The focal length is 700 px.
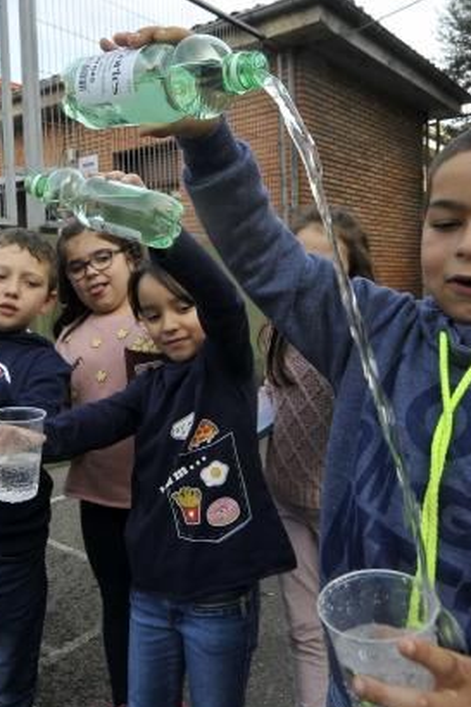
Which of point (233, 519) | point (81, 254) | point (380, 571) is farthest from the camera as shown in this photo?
point (81, 254)

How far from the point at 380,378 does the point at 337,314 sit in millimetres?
149

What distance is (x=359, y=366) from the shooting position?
132cm

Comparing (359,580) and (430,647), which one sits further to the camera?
(359,580)

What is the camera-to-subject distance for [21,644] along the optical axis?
1985 millimetres

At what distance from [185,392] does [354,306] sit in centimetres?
75

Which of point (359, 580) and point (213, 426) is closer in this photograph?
point (359, 580)

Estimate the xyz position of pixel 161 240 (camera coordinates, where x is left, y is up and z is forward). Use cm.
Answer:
(17, 26, 159)

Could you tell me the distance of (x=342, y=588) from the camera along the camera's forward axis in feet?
3.69

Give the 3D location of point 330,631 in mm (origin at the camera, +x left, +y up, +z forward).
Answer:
(-130, -387, 993)

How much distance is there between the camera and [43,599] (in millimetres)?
2090

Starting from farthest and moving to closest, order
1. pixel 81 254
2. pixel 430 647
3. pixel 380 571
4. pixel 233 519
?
pixel 81 254 > pixel 233 519 > pixel 380 571 > pixel 430 647

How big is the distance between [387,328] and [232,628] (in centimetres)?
93

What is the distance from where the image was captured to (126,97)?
4.12 ft

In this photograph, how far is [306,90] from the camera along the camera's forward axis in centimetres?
947

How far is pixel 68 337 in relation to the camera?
100 inches

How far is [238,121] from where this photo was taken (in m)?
8.58

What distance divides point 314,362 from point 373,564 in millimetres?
387

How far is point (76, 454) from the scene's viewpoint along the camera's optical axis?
6.26 ft

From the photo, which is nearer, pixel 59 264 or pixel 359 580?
pixel 359 580

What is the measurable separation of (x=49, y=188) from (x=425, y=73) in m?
11.1

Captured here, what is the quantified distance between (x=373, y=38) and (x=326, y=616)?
10.1 metres

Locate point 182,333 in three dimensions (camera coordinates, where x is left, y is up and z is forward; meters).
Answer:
(0.15, 0.06, 1.90)
